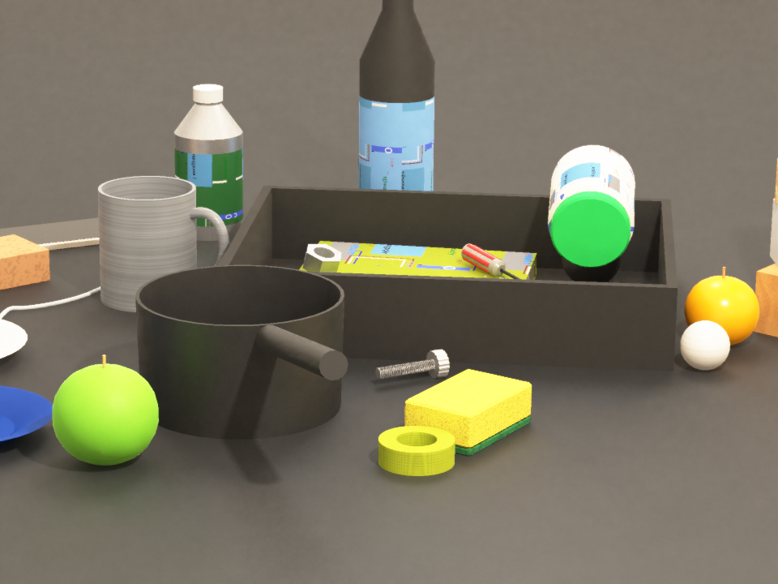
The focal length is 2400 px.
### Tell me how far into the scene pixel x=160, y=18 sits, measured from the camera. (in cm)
363

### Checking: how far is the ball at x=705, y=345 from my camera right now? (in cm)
206

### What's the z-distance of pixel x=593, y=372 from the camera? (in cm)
207

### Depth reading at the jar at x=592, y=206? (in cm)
218

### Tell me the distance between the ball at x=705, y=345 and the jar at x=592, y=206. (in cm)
20

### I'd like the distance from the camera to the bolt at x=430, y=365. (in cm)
205

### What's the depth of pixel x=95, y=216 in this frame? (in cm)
254

